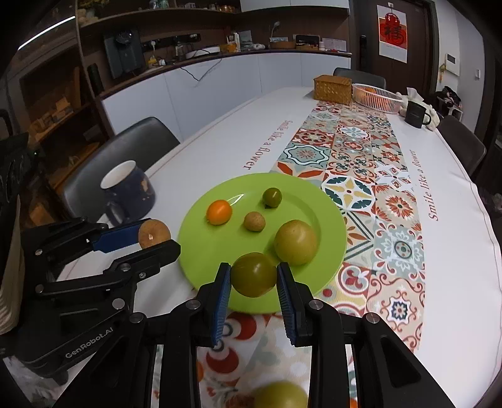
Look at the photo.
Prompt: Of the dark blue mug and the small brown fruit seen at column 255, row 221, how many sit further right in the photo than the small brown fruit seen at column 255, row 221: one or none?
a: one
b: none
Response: b

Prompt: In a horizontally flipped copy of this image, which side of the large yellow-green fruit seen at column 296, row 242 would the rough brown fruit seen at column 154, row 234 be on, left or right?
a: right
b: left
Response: a

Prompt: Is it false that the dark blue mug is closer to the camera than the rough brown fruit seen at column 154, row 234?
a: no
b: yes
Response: b

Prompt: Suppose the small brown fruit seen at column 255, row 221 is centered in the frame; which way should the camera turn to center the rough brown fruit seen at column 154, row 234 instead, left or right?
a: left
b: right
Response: a

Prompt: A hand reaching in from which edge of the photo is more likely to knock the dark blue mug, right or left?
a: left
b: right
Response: a

